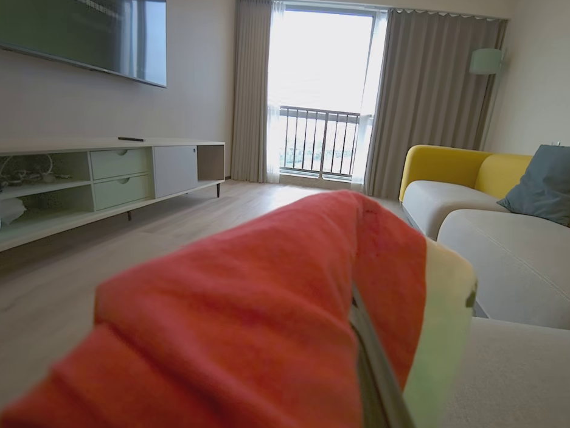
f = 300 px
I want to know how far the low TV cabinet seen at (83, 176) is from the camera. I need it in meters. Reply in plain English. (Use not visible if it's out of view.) 1.45m, roughly.
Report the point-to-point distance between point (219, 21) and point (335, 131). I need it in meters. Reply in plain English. Straight line: 1.64m.
